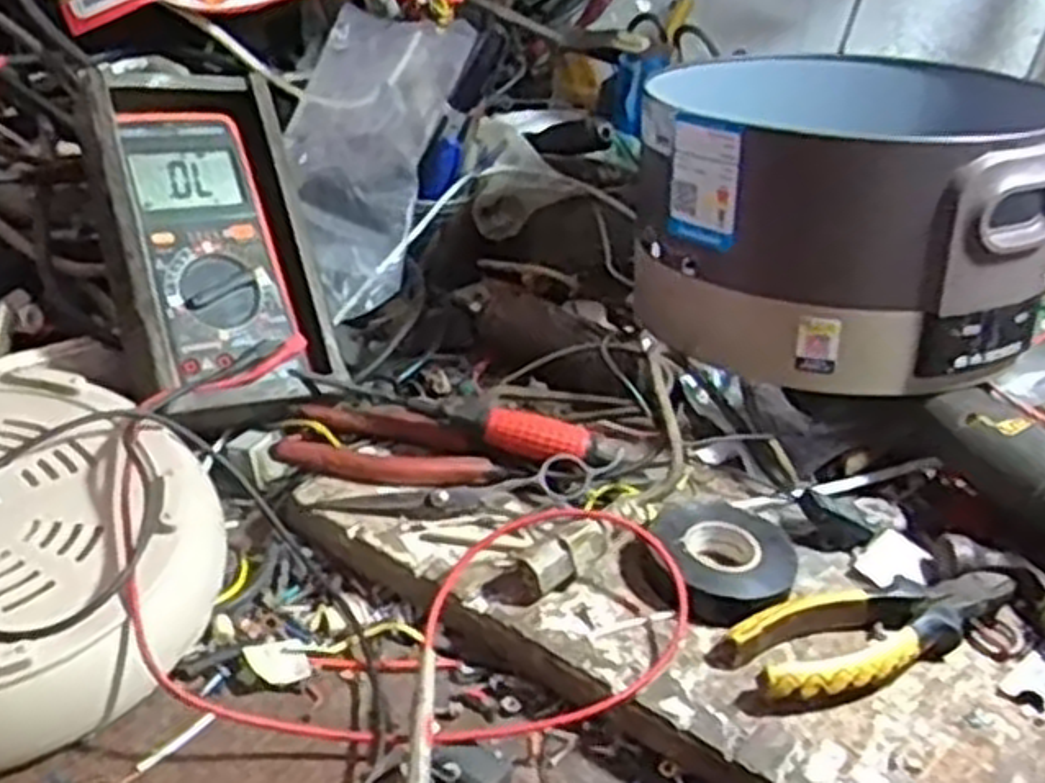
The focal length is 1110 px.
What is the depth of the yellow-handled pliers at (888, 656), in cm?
53.1
